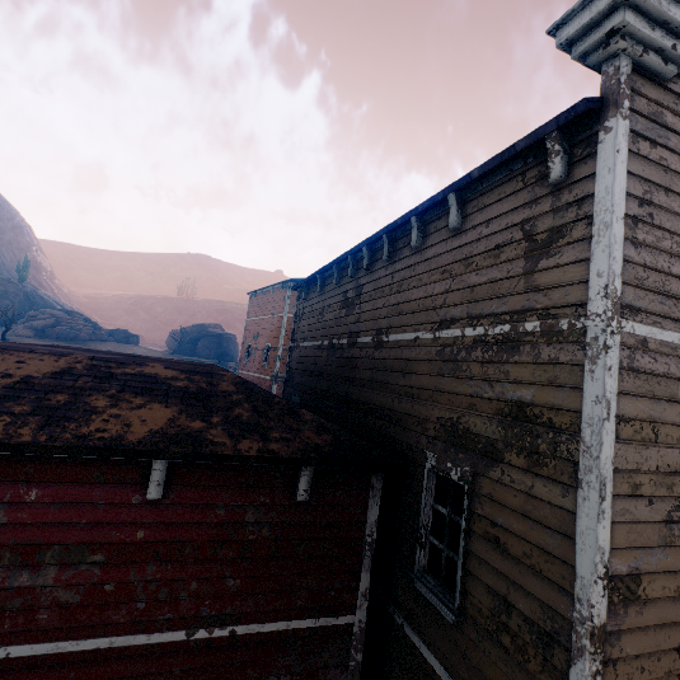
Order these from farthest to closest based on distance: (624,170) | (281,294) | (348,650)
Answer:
(281,294), (348,650), (624,170)

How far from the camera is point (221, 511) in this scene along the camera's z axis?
5.17 meters

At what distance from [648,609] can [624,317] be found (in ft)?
8.31

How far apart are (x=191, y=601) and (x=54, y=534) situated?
1722mm

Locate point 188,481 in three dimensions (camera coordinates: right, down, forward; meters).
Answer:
(-1.81, 1.68, 5.04)

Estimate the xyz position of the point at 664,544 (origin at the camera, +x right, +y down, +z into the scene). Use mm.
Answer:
(2896, 1815, 3634)

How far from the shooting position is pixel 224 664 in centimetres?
513

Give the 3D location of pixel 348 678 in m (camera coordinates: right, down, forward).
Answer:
(0.13, 4.49, 5.64)

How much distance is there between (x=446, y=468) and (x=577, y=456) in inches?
75.9

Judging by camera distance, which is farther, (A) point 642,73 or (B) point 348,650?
(B) point 348,650

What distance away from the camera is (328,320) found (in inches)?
434

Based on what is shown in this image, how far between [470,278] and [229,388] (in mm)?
4061

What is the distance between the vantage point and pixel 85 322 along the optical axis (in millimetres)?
50859

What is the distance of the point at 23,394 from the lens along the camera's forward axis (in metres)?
5.09

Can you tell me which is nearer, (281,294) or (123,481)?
(123,481)

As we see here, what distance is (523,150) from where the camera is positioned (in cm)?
452

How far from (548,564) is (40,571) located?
16.9 ft

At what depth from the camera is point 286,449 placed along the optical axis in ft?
17.6

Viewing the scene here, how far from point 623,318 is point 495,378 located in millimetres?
1477

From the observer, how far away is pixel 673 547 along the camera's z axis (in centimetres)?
370

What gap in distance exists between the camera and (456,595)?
187 inches

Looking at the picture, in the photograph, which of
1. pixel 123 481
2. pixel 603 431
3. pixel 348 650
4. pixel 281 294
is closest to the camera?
pixel 603 431
